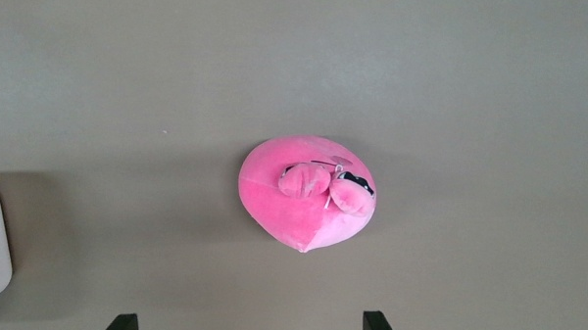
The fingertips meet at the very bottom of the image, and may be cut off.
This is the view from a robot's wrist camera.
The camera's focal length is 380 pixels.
Input: whats the distance to the toy near (308, 189) from the gripper fingers
Output: Approximately 245 mm
